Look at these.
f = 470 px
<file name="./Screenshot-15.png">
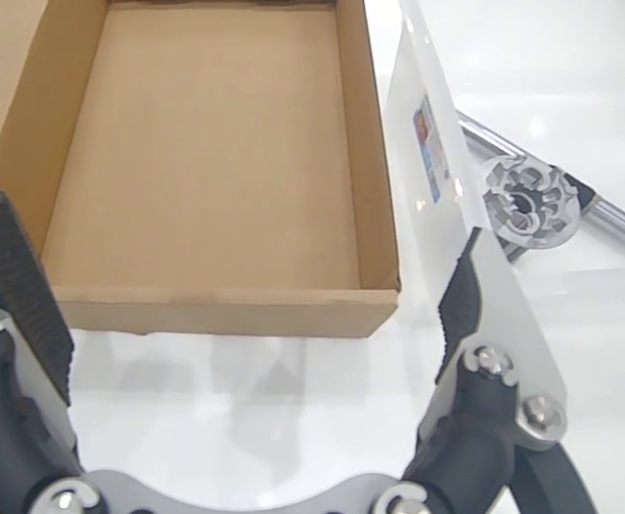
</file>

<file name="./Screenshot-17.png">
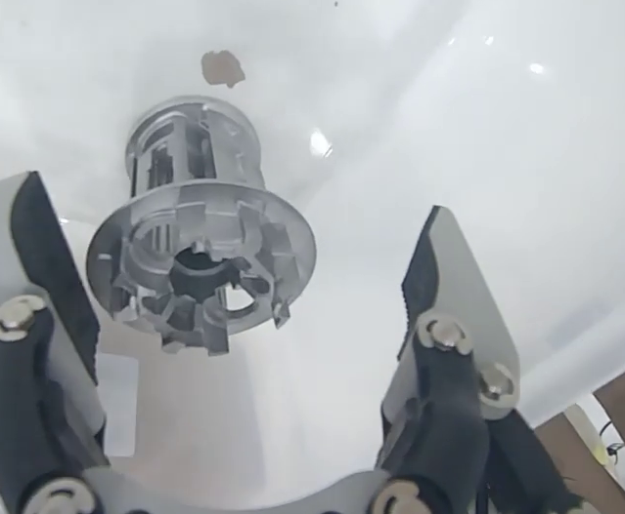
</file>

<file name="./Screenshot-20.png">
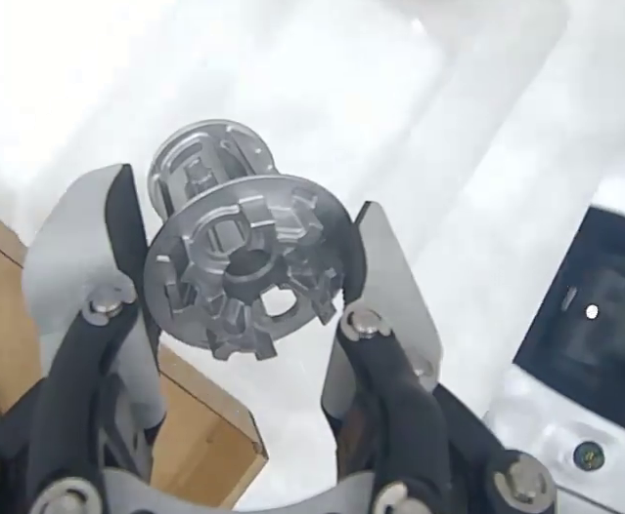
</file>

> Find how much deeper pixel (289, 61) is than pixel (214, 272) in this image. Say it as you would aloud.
Twenty-two centimetres
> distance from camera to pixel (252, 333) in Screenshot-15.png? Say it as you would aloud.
Twenty-seven centimetres
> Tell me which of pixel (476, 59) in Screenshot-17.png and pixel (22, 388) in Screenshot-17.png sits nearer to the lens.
Pixel (22, 388) in Screenshot-17.png
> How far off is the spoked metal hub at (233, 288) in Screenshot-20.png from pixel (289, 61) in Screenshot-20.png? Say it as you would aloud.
Twenty-six centimetres
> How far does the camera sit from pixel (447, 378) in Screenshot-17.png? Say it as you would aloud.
Nine centimetres
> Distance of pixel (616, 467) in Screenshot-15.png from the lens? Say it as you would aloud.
Twenty-nine centimetres
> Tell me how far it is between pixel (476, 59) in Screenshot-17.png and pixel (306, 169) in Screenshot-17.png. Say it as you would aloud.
Seven centimetres
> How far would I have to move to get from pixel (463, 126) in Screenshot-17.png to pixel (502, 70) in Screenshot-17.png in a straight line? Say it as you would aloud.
Two centimetres
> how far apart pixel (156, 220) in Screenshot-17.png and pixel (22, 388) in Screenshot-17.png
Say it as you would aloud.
Five centimetres
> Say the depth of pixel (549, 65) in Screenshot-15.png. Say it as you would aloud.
Thirty-six centimetres
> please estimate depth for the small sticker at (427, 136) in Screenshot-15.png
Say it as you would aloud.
Twenty-seven centimetres
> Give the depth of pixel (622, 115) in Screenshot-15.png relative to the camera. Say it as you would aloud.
Thirty-nine centimetres
